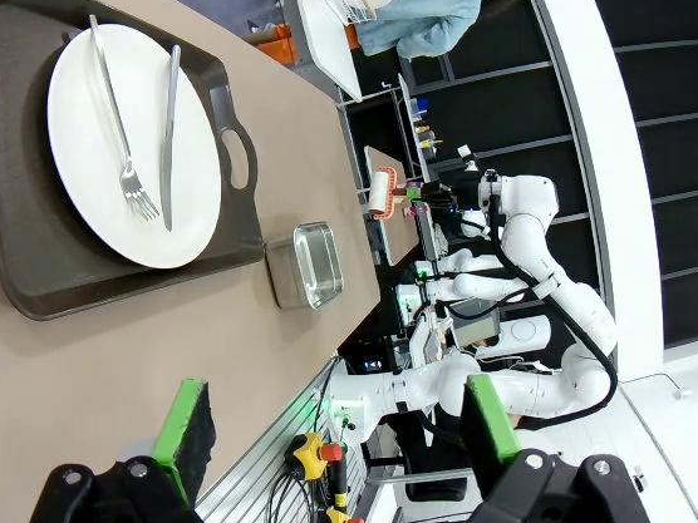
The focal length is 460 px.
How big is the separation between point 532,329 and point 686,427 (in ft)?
6.353

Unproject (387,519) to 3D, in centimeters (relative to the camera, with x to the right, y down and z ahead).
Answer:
(12.5, 80.3, 126.3)

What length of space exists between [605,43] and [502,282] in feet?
11.820

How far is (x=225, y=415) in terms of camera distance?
48.2cm

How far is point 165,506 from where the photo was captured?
84 mm

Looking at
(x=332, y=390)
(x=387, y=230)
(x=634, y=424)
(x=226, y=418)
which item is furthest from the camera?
(x=634, y=424)

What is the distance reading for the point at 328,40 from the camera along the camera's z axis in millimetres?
1389

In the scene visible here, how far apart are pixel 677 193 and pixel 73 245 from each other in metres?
5.308

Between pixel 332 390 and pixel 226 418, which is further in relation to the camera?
pixel 332 390

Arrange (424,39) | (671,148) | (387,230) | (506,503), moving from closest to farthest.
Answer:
(506,503), (424,39), (387,230), (671,148)

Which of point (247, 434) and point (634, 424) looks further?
point (634, 424)

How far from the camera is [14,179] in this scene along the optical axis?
10.78 inches

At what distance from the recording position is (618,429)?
3.364 m

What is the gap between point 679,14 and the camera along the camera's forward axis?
3.541 m

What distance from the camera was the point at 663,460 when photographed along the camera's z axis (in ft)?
8.821

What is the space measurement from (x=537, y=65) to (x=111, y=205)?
508.0 centimetres

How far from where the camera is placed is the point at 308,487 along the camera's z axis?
3.036ft

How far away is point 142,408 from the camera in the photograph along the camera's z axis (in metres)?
0.364

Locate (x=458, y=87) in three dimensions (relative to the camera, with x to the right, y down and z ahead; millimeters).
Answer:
(1234, -1937, 4746)

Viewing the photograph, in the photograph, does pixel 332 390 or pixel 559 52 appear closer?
pixel 332 390

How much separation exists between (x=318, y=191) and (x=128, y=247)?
613mm

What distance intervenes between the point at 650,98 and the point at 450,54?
2303mm

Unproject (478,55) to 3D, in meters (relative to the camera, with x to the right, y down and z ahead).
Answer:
(1.463, -2.287, 4.609)
